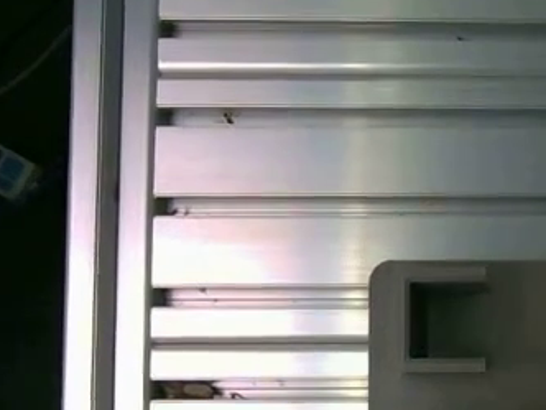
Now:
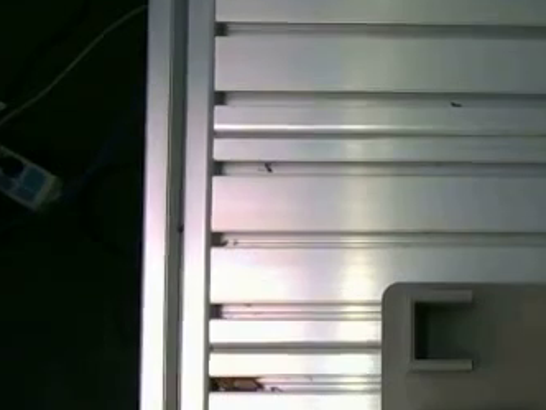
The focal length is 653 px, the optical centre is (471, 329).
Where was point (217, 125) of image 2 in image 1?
[163, 64]
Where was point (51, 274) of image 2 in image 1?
[30, 268]
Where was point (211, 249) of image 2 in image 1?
[154, 219]
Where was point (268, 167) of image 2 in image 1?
[228, 116]
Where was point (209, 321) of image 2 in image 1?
[151, 310]
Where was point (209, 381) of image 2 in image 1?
[151, 385]
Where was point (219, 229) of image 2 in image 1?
[165, 194]
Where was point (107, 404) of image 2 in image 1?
hidden
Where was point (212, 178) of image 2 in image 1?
[156, 129]
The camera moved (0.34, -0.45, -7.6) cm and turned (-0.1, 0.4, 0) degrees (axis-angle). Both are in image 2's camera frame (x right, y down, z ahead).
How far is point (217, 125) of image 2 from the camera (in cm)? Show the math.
Match in image 1: (163, 64)
Lens distortion: small
Without the rotation = (163, 64) rotated by (0.1, -0.4, 0) degrees = (157, 62)
Parallax in y = 62 − 125 = -63 px
Pixels from centre = 62 − 329 = -267 px
Depth = (focal length × move down − pixels from centre × move ahead) / parallax = (653 × (-0.45) − (-267) × (-7.6)) / (-63) = (-293.85 − 2029.2) / (-63) = -2323.05 / (-63) = 36.9 cm
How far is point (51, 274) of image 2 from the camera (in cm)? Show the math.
Match in image 1: (30, 268)
Lens distortion: too large to triangulate
Estimated depth ≈ 114.1 cm
